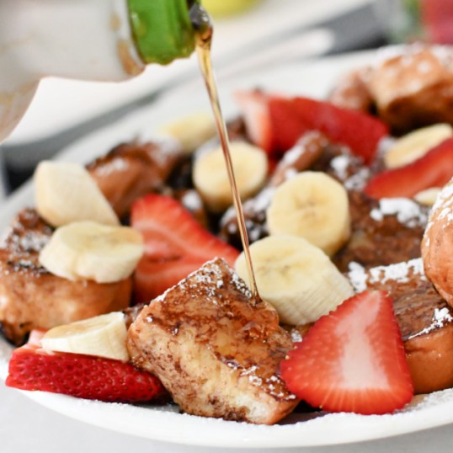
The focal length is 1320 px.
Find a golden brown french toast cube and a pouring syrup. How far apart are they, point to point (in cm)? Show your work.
Golden brown french toast cube: pixel (215, 348), depth ~ 37.3 cm
Pouring syrup: pixel (221, 126), depth ~ 38.0 cm
Gap across the image ~ 6.3 cm
Depth gap = 38.0 - 37.3 = 0.7 cm
Straight-line distance = sqrt(gap across the image**2 + depth gap**2) = sqrt(6.3**2 + 0.7**2) = 6.3 cm
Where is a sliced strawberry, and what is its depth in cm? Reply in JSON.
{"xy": [79, 376], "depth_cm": 38.6}
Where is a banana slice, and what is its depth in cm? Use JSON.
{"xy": [295, 278], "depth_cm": 39.8}
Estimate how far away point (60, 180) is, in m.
0.458
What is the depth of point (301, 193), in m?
0.451
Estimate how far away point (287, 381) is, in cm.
36.4
